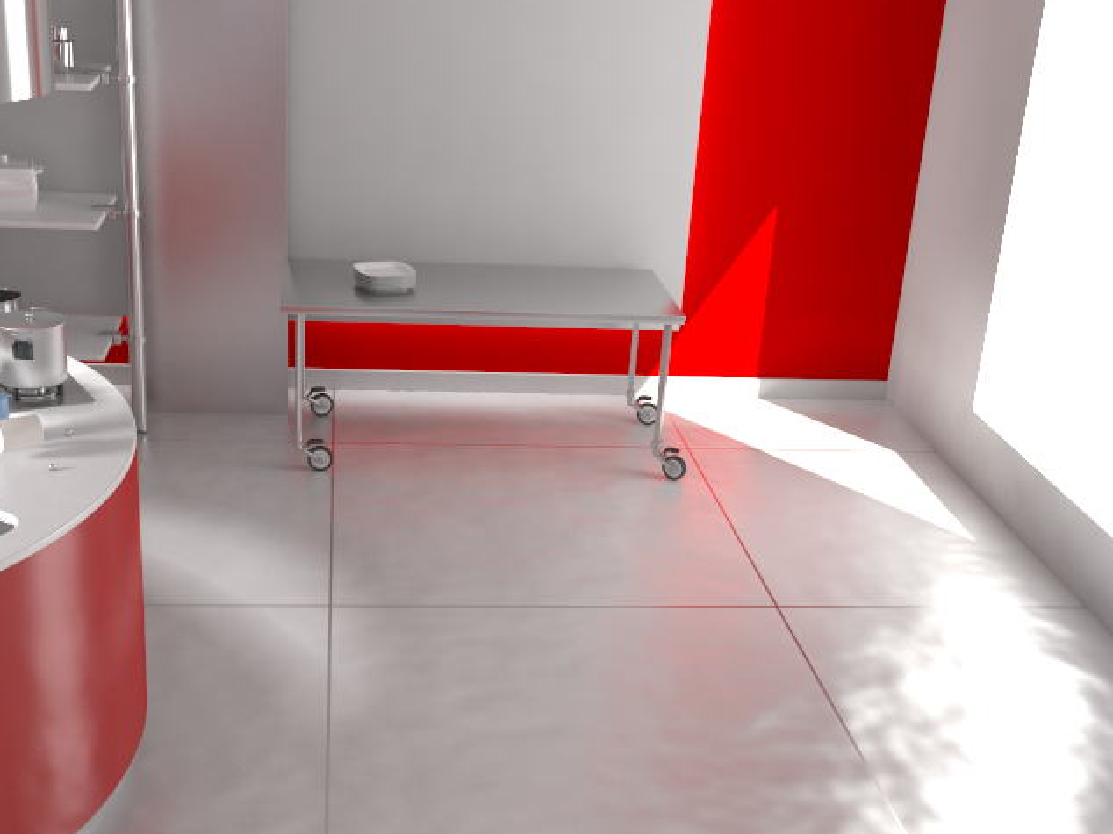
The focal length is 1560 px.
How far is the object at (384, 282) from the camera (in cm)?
615.9
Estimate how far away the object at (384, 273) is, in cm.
614.7
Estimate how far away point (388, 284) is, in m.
6.15
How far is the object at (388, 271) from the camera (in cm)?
614.3
